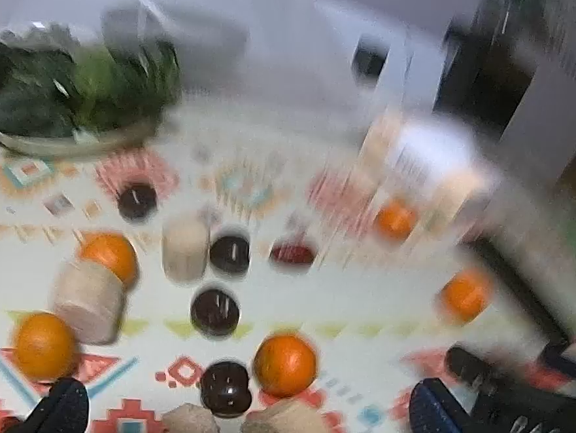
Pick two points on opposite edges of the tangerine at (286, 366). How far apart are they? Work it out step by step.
Actual size ≈ 3.2 cm
Endpoints: (270, 336), (301, 391)
Apparent size = √((301 - 270)² + (391 - 336)²) = 63 px
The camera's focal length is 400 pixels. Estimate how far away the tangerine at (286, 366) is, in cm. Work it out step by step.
Depth = focal length × actual size / apparent size = 400 × 3.2 / 63 = 20.3 cm
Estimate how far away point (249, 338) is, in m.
0.228
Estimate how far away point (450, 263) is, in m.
0.339
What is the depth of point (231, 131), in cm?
40.2
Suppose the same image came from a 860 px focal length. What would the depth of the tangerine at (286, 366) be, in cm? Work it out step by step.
Depth = focal length × actual size / apparent size = 860 × 3.2 / 63 = 43.7 cm
